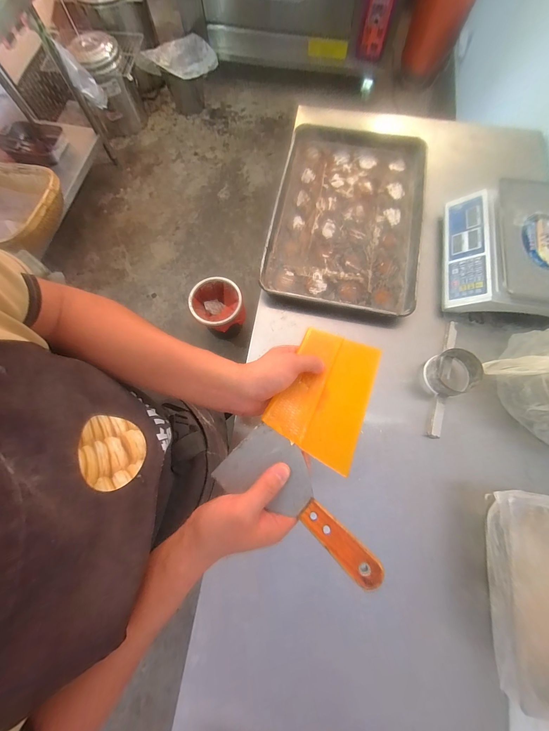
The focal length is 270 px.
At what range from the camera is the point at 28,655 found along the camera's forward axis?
0.592 ft

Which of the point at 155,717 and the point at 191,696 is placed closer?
the point at 191,696

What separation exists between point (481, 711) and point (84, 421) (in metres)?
0.860

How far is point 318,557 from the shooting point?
0.585 m

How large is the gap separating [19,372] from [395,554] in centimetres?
71.7

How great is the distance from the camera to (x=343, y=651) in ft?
1.853

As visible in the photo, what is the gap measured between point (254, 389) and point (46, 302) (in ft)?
0.853

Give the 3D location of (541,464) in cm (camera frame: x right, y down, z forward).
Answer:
(60.7, 22.6, 62.2)

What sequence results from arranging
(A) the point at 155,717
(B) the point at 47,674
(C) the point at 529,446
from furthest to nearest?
(A) the point at 155,717 > (C) the point at 529,446 > (B) the point at 47,674

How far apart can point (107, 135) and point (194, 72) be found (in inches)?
31.05

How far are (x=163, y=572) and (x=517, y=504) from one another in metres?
0.620

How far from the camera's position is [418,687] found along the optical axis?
541 mm

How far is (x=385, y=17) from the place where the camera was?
1623 millimetres

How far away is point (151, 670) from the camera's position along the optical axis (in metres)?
1.160

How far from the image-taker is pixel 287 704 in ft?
1.774

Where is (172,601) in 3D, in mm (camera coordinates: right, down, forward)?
(-100, 232, 269)

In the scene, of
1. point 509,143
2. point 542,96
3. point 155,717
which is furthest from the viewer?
point 542,96

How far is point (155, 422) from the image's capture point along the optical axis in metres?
0.342

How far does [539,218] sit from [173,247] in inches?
67.95

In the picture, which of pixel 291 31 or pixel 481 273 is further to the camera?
pixel 291 31

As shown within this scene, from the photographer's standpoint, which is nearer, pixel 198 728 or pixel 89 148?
pixel 198 728

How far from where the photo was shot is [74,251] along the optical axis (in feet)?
5.838

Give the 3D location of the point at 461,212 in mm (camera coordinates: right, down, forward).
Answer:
(503, -412, 736)
